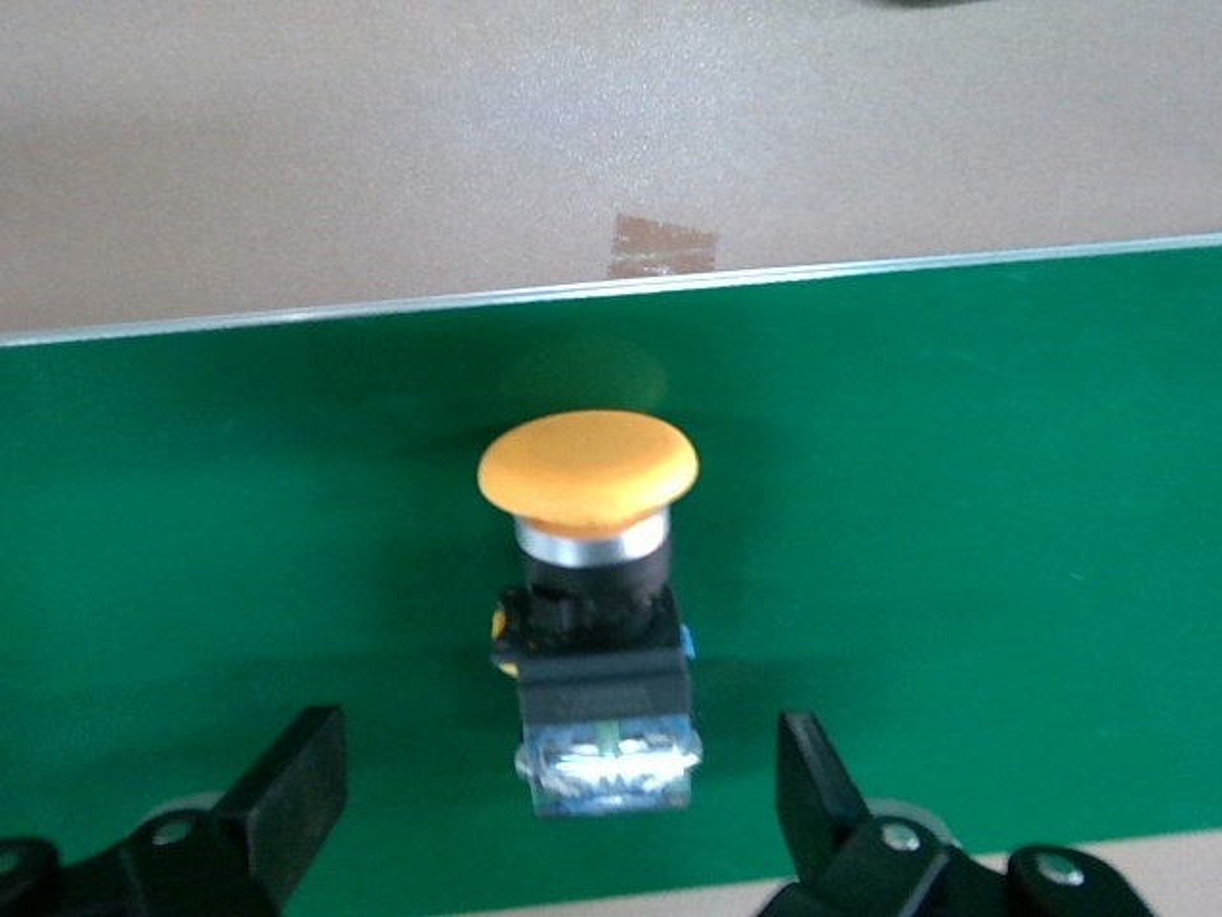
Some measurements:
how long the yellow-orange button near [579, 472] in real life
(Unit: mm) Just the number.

40

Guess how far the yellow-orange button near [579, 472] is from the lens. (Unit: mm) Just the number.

132

